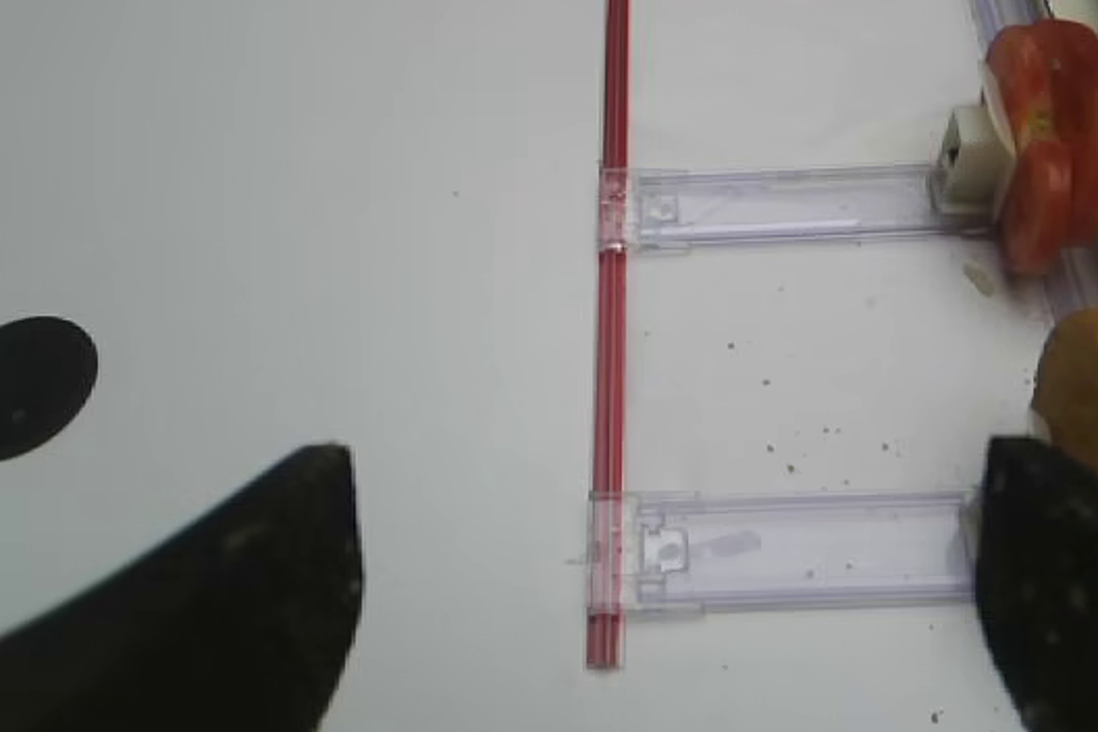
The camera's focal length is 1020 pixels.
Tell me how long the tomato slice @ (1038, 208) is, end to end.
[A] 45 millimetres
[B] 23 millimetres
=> [A]
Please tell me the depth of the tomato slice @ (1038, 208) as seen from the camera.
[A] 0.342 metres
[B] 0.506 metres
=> [A]
